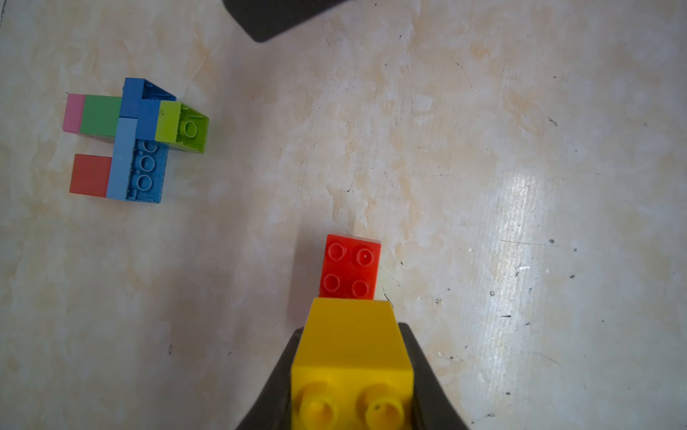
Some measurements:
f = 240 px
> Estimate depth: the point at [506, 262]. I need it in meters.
0.18 m
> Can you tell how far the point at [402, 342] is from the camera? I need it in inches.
3 in
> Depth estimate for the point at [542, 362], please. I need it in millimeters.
170 mm
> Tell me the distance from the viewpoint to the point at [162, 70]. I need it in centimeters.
23 cm
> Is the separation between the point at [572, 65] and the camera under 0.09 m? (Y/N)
N
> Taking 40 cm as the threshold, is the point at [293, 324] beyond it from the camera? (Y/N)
N
